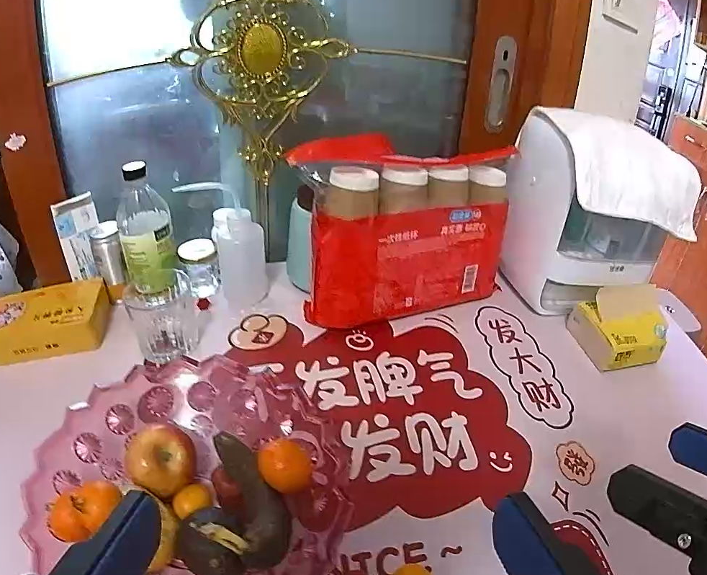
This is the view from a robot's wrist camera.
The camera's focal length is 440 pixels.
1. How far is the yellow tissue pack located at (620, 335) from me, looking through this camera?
52.6 cm
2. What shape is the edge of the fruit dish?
Scalloped and jagged
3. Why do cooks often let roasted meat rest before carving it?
Resting helps the meat hold on to its juices when it is cut.
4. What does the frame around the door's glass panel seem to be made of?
It looks like reddish-brown wood.
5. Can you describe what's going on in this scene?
A table with a red and white Chinese-lettered covering holds a dish of fruit, a large red package of paper cups, and an assortment of bottles and boxes. A white appliance with a cloth draped over it stands on the right. Behind the table is a wood-framed glass door with ornate gold decoration.
